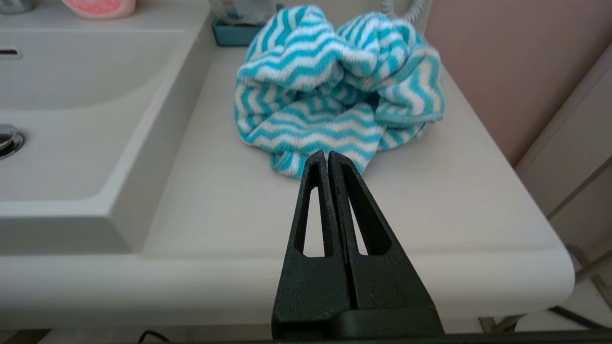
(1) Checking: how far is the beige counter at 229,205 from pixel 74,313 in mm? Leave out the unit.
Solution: 168
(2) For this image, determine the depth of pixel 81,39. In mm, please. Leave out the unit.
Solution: 428
